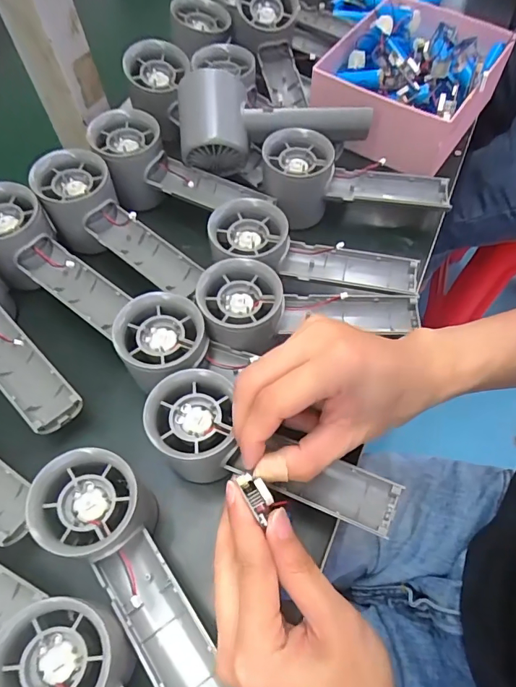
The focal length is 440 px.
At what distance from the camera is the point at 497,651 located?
0.998 ft

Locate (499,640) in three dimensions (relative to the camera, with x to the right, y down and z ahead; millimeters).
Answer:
(195, 240, 307)

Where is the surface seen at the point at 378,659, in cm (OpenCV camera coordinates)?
(5.7, 14.9, 18.0)

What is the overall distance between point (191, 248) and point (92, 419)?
0.555ft

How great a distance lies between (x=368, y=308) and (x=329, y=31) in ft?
1.151

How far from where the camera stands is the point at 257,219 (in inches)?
13.63

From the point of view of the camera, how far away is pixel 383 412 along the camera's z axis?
228mm

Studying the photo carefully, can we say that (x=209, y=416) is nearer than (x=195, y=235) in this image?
Yes

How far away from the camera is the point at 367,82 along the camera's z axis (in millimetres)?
442

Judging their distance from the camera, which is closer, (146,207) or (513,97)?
(146,207)

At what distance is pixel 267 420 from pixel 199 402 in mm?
68

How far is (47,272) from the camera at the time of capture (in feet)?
1.153

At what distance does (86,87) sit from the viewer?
15.76 inches

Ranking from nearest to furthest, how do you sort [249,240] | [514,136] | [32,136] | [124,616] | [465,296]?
[124,616], [249,240], [32,136], [514,136], [465,296]

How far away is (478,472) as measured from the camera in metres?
0.425

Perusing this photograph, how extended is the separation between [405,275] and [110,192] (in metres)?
0.240

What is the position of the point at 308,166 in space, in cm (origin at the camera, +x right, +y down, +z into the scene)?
(4.3, -13.7, 38.0)

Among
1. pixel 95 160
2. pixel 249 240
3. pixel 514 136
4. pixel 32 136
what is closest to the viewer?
pixel 249 240

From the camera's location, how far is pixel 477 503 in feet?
1.275

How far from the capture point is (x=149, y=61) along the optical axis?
1.438 ft

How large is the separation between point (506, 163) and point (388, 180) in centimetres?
43.8

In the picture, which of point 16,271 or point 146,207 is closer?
point 16,271

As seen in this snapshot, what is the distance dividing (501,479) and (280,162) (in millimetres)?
360
